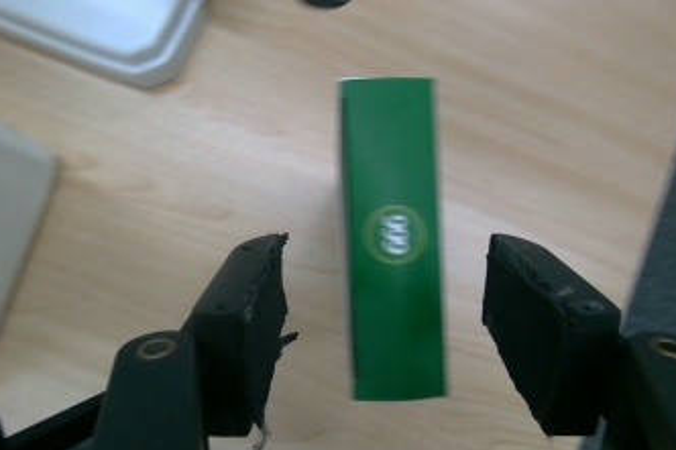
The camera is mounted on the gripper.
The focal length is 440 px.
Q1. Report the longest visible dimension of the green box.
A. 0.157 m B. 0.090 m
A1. B.

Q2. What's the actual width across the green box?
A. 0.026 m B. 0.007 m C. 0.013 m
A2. A.

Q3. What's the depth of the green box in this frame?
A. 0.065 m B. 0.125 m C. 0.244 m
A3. B.

